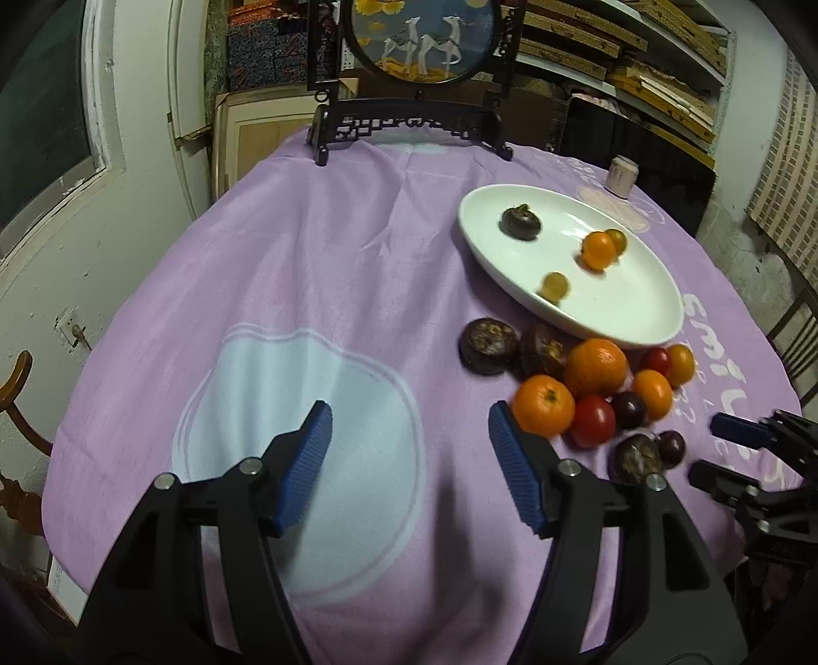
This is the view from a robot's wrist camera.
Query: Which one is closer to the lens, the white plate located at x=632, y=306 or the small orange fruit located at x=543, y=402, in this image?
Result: small orange fruit
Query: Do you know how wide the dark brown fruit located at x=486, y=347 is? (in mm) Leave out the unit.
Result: 37
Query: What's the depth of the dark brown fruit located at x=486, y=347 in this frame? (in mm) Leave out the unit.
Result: 188
